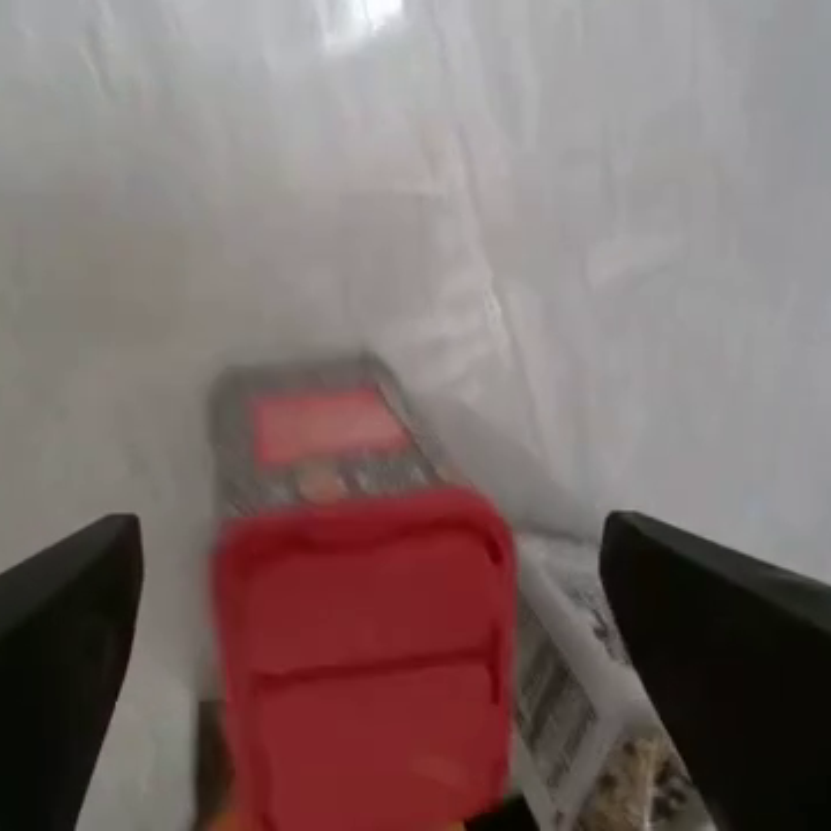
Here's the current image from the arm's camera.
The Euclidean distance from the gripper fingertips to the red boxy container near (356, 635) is 0.5 inches.
